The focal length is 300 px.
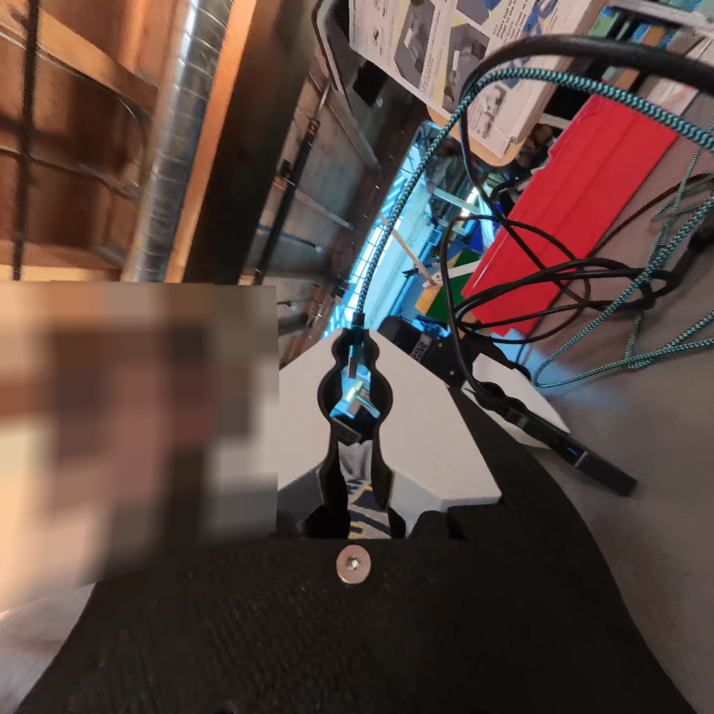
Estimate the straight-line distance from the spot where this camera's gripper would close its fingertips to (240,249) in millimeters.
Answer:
2953

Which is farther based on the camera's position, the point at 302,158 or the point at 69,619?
the point at 302,158

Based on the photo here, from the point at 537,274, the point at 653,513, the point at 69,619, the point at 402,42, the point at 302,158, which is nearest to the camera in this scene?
the point at 653,513

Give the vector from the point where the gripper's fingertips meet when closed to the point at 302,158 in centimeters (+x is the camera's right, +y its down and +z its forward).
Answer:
(-63.1, -230.1, 334.1)

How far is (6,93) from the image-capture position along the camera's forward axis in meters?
1.628

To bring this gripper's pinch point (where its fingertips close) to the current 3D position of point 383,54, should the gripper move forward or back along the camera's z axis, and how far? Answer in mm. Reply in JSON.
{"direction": "forward", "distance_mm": 473}

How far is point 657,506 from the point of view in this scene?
142mm

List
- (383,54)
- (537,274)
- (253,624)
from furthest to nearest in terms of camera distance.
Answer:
1. (383,54)
2. (537,274)
3. (253,624)

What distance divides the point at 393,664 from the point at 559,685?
2.1 centimetres

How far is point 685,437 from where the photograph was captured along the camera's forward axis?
0.485ft

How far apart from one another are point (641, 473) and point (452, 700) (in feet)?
0.610

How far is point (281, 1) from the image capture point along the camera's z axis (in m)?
2.072

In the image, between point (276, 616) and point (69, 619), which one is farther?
point (69, 619)

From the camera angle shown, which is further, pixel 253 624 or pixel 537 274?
pixel 537 274

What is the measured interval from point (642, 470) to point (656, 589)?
57 millimetres

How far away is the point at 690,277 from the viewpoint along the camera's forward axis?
0.202 meters

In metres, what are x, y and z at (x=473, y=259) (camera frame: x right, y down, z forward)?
(0.496, -0.414, 1.275)

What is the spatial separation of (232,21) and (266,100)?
417 millimetres

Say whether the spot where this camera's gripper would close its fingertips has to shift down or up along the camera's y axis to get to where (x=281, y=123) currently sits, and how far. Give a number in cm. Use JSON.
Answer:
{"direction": "up", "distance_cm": 185.1}

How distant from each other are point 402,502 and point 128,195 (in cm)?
307.7

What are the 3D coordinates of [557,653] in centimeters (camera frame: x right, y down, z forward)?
(2.7, 4.1, 4.1)

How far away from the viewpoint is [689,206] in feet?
0.802

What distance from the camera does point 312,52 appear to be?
229.4 cm

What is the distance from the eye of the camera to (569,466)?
0.211m

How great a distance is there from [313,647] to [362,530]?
0.320 m

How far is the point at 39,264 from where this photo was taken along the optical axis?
1.855 m

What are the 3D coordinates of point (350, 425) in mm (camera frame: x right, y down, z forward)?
(-67, 669, 2919)
